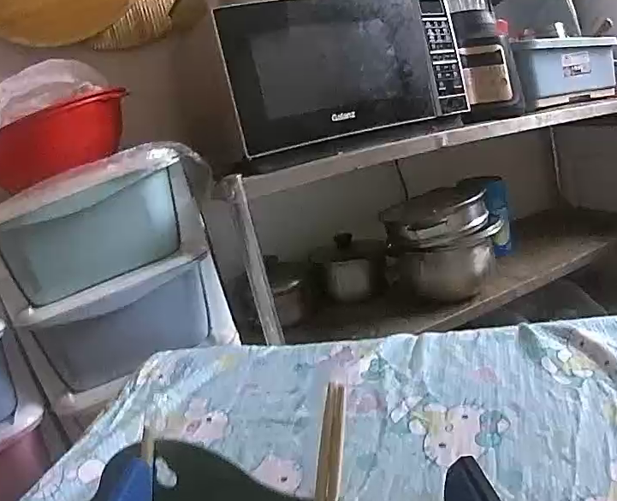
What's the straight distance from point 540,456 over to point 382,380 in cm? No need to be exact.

21 centimetres

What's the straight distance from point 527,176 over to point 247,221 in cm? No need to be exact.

109 centimetres

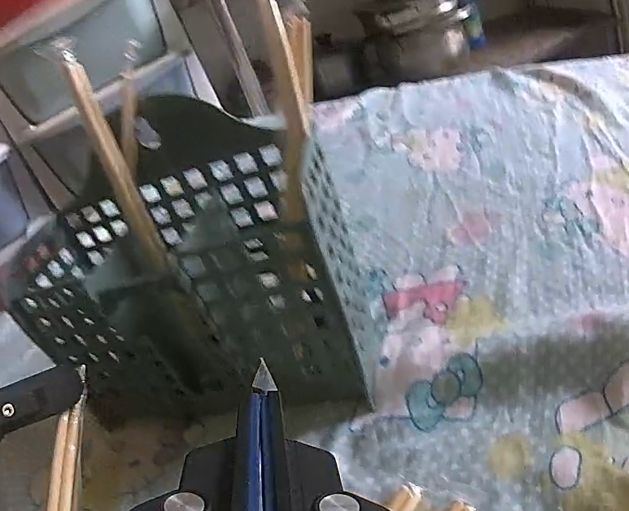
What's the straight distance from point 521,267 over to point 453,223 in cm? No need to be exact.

7 centimetres

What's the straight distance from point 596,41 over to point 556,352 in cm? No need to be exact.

136 centimetres

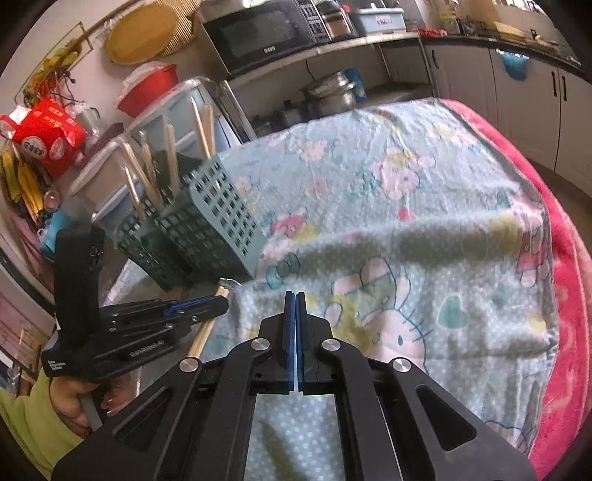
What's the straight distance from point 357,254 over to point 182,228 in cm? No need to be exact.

17 centimetres

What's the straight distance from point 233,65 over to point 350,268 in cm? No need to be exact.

80 centimetres

